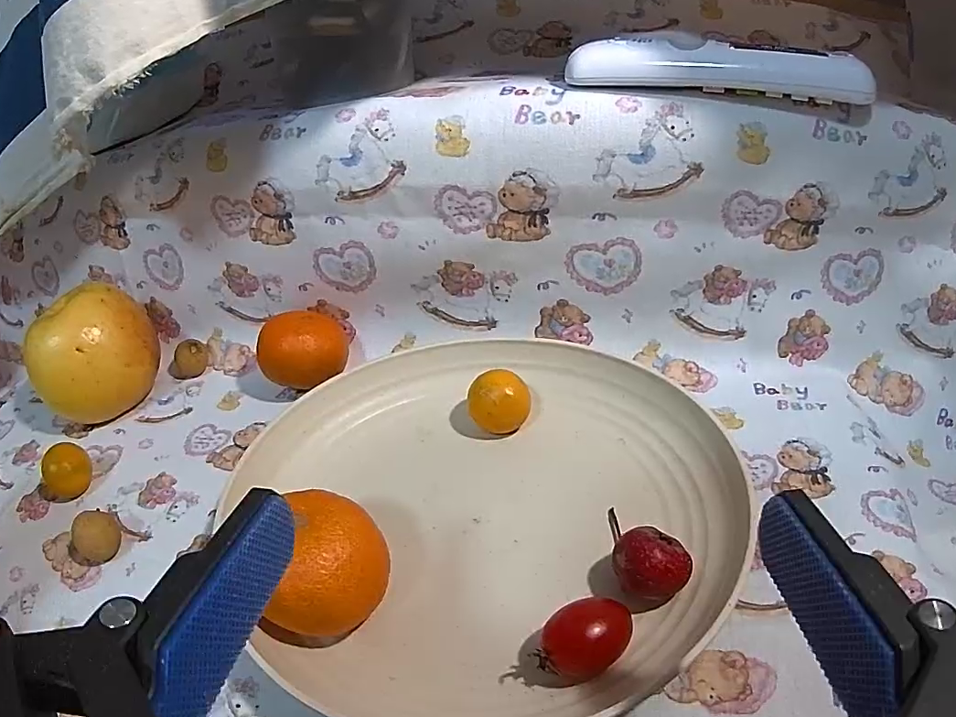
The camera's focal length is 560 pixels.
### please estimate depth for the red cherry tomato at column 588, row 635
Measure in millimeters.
139 millimeters.

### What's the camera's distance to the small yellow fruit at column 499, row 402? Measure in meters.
0.237 meters.

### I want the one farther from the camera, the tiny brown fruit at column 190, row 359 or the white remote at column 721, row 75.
The tiny brown fruit.

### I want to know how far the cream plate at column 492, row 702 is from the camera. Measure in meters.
0.138 meters.

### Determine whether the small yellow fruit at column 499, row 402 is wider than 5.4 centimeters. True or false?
False.

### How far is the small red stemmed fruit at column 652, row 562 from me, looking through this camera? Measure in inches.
6.3 inches.

